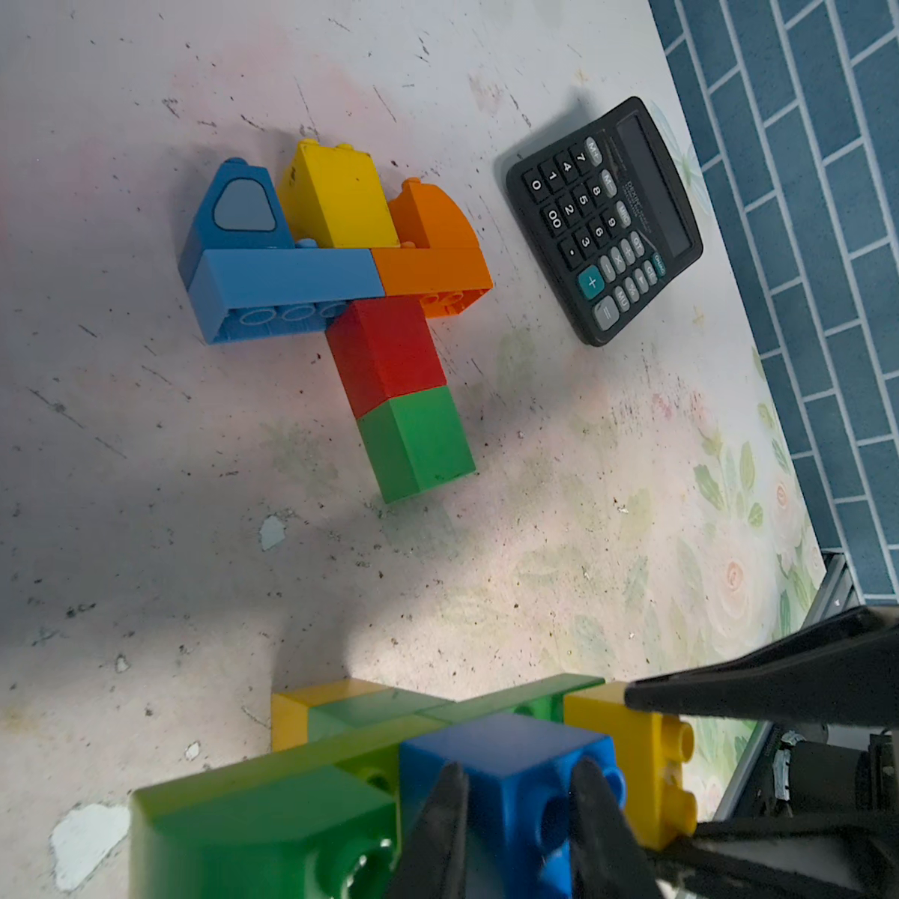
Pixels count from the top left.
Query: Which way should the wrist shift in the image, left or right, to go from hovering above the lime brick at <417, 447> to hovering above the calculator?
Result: right
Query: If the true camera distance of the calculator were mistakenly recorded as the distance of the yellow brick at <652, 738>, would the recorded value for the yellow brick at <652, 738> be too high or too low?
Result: too high
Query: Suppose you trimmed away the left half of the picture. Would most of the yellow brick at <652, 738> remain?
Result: yes
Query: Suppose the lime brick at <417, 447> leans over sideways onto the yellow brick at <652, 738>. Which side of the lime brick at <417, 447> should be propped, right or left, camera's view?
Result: right
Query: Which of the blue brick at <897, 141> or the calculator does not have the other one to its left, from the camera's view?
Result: the calculator
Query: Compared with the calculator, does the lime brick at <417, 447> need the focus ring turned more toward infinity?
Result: no
